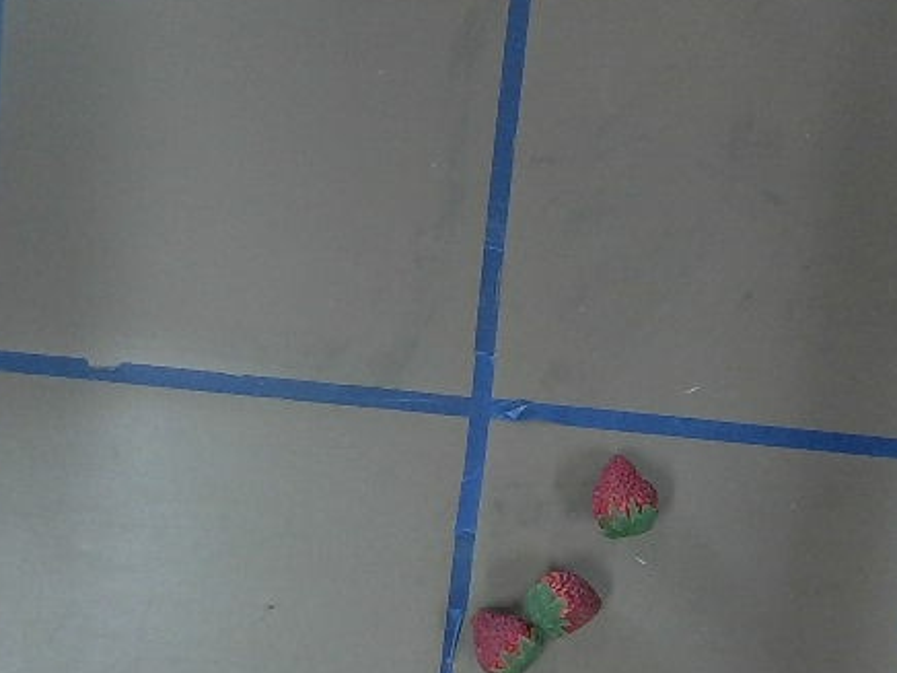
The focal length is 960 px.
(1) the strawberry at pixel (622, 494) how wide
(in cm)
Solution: 3.3 cm.
